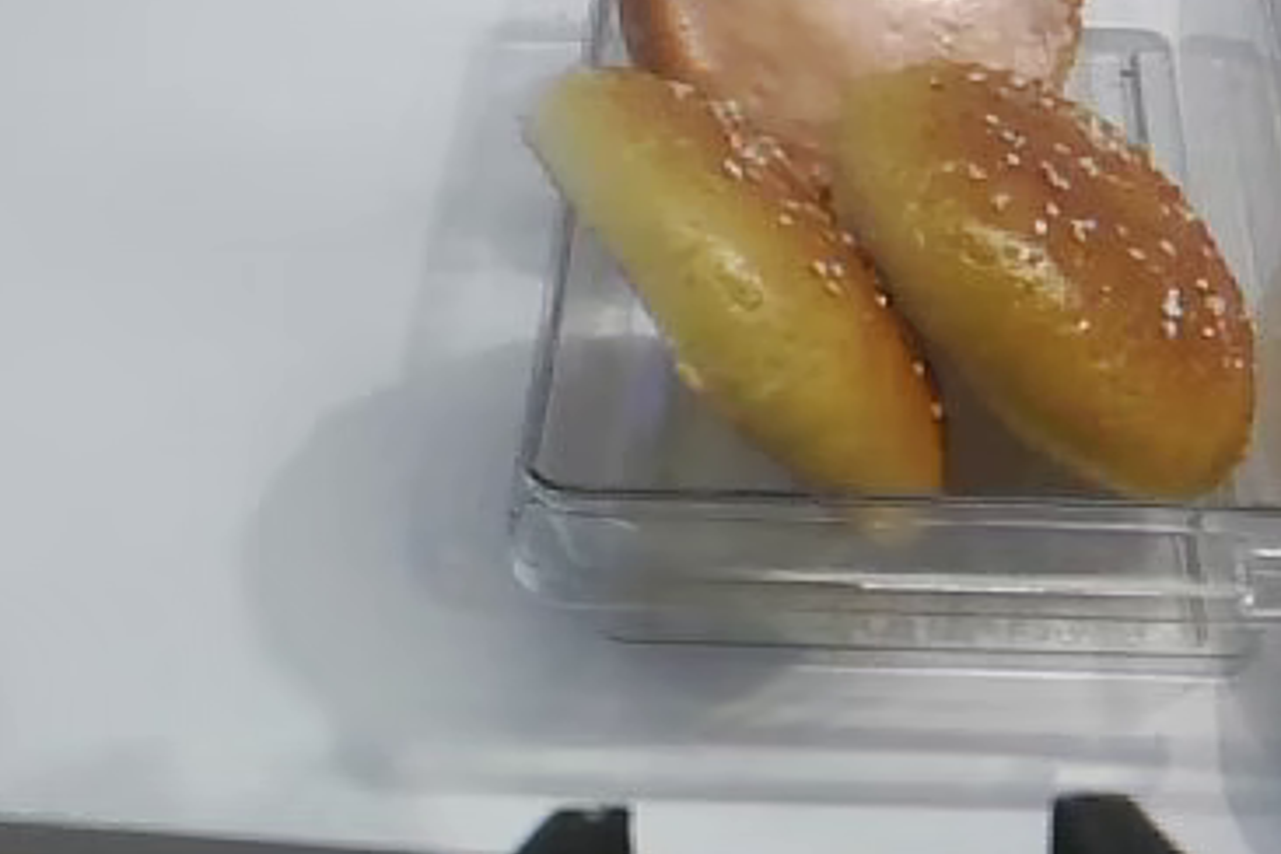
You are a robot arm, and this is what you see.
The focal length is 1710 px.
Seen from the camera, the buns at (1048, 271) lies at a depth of 279 millimeters.
